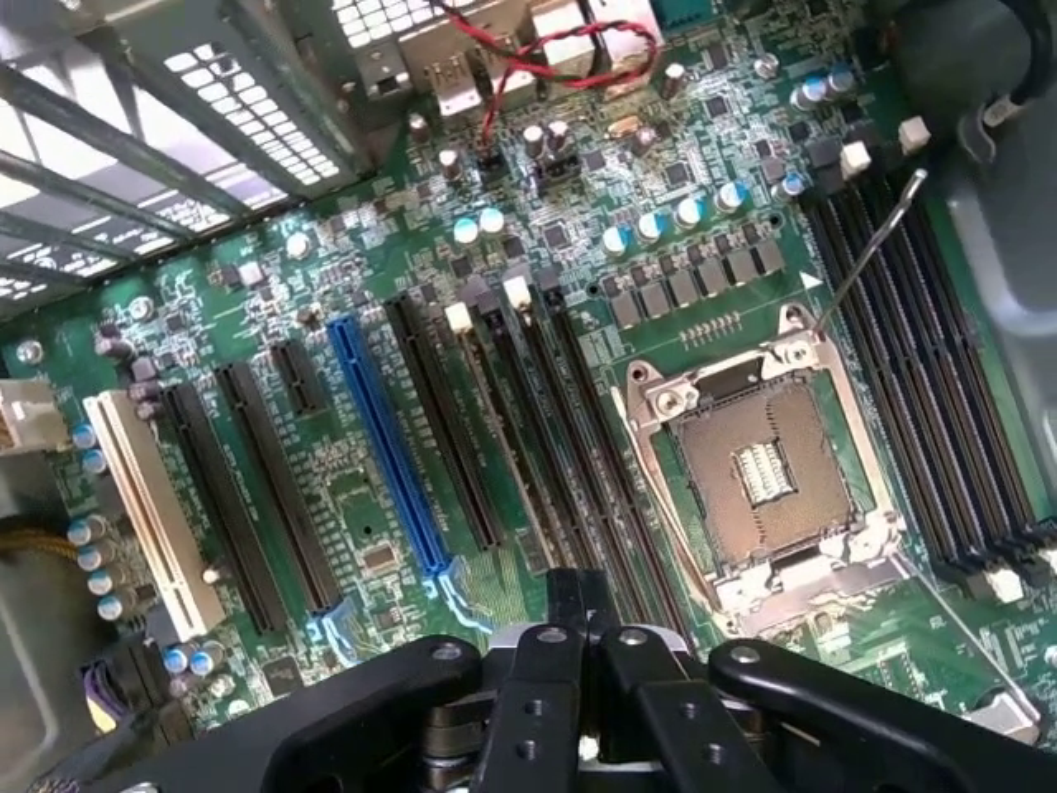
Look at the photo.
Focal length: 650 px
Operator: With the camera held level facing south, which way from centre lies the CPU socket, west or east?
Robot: west
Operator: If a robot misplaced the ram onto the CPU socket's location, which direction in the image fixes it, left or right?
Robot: left
